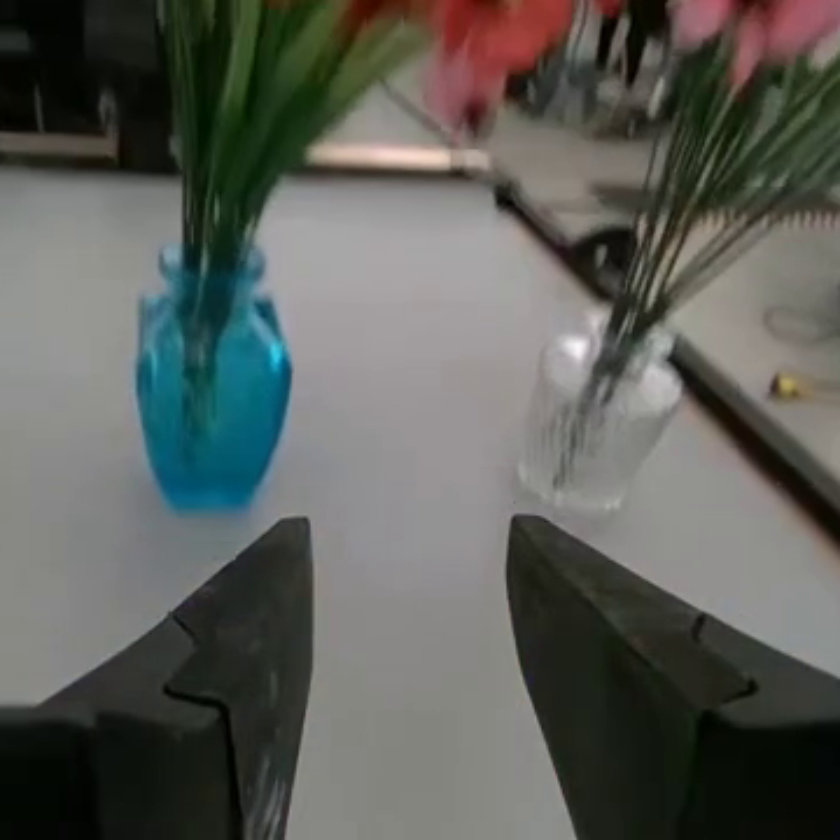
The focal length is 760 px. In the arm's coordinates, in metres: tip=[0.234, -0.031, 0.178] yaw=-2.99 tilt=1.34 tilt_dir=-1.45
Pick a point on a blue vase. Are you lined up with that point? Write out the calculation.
Blue vase: pixel (213, 360)
Going straight down, the gripper lands: below the image
Error right in the image ~ -0.055 m
Error up in the image ~ 0.207 m
Image right, in the arm's axes = (cos(yaw), sin(yaw)) = (cos(-2.99), sin(-2.99)) = (-0.989, -0.151)
Image up, in the arm's axes = (-sin(yaw), cos(yaw)) = (0.151, -0.989)
Move = error right * image right + error up * image up = -0.055 * (-0.989, -0.151) + 0.207 * (0.151, -0.989) = (0.086, -0.196) m
Goal = tip + move = (0.234, -0.031) + (0.086, -0.196) = (0.320, -0.227) m
Length of the move = sqrt(0.086**2 + (-0.196)**2) = 0.214 m
Lined up (within 0.02 m)? 0.214 >= 0.02, so no
